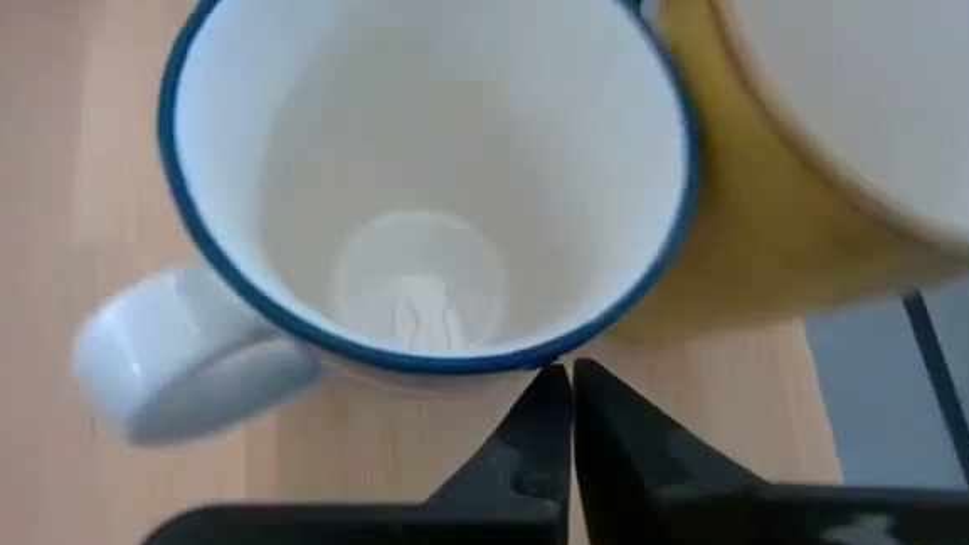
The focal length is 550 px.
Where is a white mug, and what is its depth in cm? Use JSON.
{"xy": [429, 152], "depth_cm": 13.9}
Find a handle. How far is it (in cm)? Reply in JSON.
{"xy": [185, 364], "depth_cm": 11.0}
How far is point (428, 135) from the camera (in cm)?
13.7
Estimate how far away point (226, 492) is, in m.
0.29
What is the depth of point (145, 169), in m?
0.33
